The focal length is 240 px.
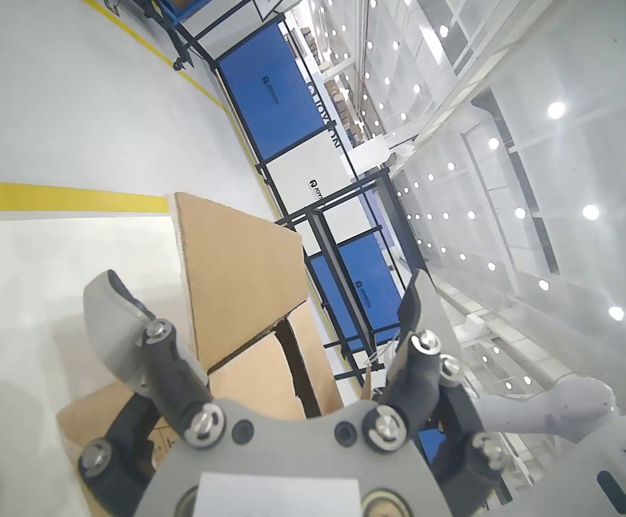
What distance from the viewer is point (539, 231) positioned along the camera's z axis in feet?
16.890

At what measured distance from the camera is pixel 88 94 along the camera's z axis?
1.081m

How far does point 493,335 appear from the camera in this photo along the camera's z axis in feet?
17.300

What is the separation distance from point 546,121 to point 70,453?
6.216 m

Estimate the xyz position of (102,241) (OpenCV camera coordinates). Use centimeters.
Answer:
(-26.1, -2.2, 27.4)

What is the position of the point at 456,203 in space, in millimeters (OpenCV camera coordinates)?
(3571, -1360, 6184)

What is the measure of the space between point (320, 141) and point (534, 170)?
14.749 ft

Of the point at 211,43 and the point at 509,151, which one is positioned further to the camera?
the point at 509,151

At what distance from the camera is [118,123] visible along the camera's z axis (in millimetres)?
1214

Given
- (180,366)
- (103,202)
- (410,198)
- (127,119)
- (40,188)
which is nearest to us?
(180,366)

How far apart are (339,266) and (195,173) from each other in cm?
129.6

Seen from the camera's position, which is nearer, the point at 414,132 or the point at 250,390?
the point at 250,390

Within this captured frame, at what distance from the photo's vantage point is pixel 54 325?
195 millimetres

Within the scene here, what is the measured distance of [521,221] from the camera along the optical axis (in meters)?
5.290

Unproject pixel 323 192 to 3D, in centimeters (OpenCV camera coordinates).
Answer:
(12.5, -83.5, 307.7)

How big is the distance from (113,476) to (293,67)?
3631 mm

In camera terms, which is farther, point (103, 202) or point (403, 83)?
point (403, 83)

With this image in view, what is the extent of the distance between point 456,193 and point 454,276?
7.132 ft

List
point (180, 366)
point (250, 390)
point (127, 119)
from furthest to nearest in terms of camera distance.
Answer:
point (127, 119) → point (250, 390) → point (180, 366)

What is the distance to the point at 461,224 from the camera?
627.9 centimetres

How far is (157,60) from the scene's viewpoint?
180.9 cm

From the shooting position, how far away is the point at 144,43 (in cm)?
170.5

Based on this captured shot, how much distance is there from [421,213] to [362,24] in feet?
14.521
